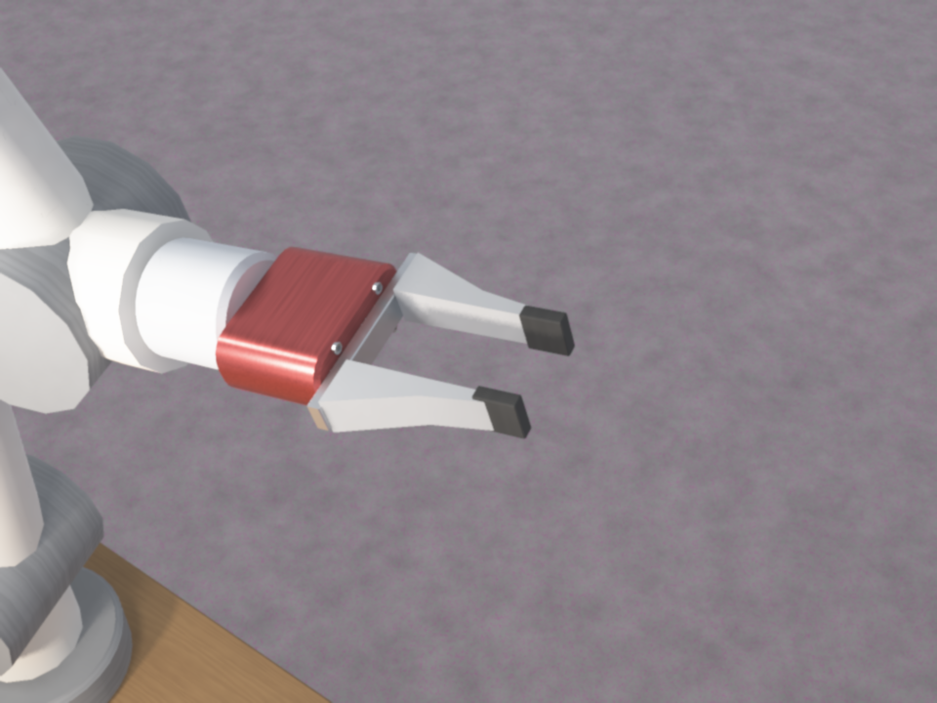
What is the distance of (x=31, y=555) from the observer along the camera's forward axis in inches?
27.74

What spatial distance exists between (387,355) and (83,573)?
1556mm

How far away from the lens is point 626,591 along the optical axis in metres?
1.956

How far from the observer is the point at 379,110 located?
2.992m

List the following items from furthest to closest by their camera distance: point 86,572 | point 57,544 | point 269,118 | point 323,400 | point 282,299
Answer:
point 269,118
point 86,572
point 57,544
point 282,299
point 323,400

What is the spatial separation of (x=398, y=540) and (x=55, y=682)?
129.5 centimetres

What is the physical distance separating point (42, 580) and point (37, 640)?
0.055 metres

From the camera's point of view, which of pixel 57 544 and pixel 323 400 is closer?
pixel 323 400

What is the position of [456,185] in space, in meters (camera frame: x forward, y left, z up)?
(2.761, 0.027, 0.369)

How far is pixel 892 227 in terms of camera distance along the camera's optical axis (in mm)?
2610

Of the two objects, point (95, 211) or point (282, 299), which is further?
point (95, 211)

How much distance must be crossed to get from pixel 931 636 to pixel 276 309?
163.9 cm

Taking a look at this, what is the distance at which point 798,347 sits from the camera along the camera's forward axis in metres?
2.351

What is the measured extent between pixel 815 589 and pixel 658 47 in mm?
1680

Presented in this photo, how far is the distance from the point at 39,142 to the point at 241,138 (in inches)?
96.50

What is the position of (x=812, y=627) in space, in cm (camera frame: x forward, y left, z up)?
(189.8, -52.5, -42.1)

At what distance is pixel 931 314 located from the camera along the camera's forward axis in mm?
2407

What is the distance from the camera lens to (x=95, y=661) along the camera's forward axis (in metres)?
0.768

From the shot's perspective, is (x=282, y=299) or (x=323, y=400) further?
(x=282, y=299)

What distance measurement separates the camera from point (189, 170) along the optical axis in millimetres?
2831

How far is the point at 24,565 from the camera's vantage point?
70.0 cm

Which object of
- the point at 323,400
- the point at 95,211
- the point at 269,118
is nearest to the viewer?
the point at 323,400

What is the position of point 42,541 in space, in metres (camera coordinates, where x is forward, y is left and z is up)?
(0.712, 0.244, -0.109)
